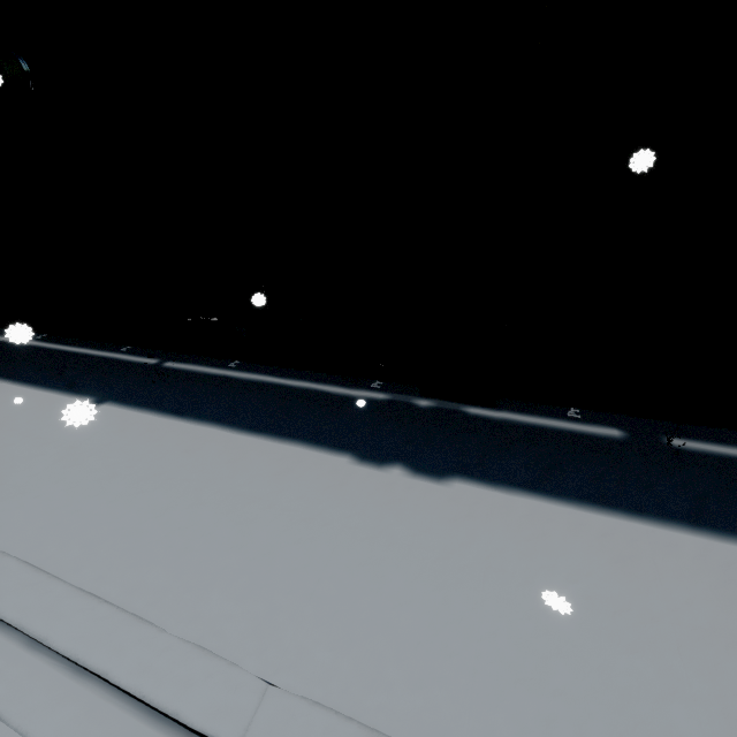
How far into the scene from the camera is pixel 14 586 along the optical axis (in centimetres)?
313

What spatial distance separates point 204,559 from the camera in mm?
3236

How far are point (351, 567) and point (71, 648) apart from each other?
209 cm

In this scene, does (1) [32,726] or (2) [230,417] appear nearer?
(1) [32,726]

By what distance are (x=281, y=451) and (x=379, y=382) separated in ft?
5.83

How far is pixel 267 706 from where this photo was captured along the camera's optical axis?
2322mm

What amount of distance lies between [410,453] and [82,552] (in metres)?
3.29

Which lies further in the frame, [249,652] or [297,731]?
[249,652]

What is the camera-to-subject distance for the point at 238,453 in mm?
4336

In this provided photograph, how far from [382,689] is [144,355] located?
6.53m

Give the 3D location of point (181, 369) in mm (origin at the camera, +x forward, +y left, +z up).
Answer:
(6234, 3166, -10)

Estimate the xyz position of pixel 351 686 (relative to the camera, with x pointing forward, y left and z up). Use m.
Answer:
(2.40, 0.11, -2.08)

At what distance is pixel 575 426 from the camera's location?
14.1 feet

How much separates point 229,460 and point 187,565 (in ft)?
4.10

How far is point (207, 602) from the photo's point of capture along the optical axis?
2.92 metres

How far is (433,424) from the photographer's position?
4.54 m

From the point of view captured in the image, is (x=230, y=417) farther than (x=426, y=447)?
Yes

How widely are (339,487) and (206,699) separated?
1844mm

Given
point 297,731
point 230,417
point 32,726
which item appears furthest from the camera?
point 230,417

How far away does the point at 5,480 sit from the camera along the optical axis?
14.0ft

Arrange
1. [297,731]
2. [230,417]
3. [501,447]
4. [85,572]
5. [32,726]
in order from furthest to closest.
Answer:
[230,417]
[501,447]
[85,572]
[32,726]
[297,731]

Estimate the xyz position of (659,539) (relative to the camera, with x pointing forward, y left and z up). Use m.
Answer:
(3.08, -2.43, -1.43)

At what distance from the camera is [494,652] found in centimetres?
250
